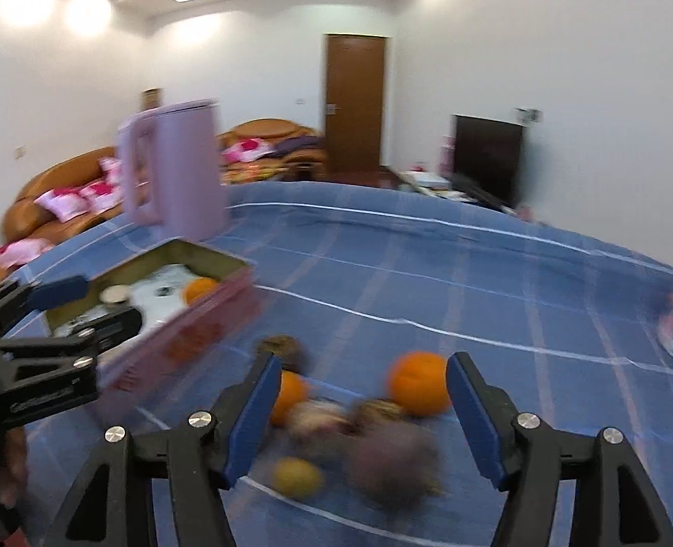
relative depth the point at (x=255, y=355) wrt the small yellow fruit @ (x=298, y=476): 10.6 cm
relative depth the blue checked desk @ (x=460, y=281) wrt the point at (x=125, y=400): 16.5 cm
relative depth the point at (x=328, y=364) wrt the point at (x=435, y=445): 10.4 cm
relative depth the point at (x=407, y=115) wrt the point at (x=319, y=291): 292.2 cm
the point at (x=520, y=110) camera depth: 131.2 cm
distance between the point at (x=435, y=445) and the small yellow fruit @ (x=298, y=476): 7.2 cm
